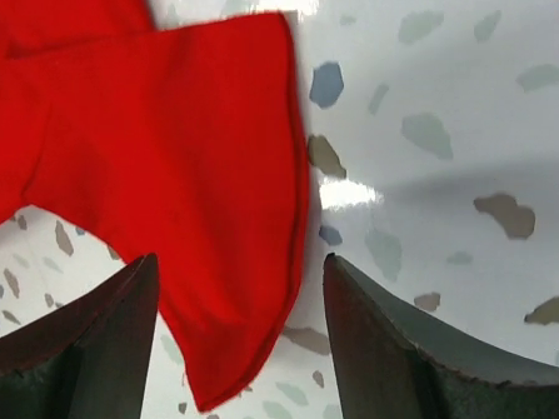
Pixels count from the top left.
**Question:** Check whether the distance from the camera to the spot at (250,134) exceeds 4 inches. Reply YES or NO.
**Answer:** YES

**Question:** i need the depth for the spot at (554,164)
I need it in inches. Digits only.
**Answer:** 5.9

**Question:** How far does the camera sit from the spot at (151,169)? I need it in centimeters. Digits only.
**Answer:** 20.9

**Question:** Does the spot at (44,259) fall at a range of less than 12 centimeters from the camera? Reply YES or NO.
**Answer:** NO

